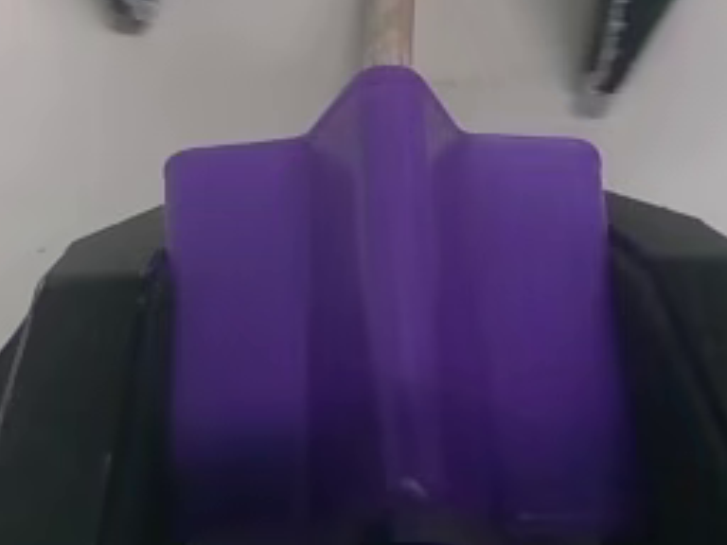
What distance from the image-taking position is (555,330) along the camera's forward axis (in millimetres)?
76

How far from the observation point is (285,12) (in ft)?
0.367

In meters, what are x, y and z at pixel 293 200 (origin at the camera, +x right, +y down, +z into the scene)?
(-0.005, -0.005, 0.080)

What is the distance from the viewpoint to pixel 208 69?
0.109 metres

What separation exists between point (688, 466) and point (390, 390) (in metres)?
0.018

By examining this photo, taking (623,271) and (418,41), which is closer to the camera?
(623,271)

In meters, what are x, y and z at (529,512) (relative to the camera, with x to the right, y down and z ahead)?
(0.010, 0.015, 0.072)

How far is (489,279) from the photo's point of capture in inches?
3.02

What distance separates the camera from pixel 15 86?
10.7 cm

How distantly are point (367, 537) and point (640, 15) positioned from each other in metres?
0.056

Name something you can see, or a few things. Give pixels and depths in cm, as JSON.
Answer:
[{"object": "purple block", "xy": [387, 333], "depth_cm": 7.1}]

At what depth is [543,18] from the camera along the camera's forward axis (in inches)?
4.43

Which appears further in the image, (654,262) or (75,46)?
(75,46)

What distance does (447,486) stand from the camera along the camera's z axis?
7.0 cm

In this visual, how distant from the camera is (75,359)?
0.069 metres

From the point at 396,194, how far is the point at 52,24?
0.173ft

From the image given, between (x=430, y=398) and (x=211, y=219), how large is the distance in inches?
0.82
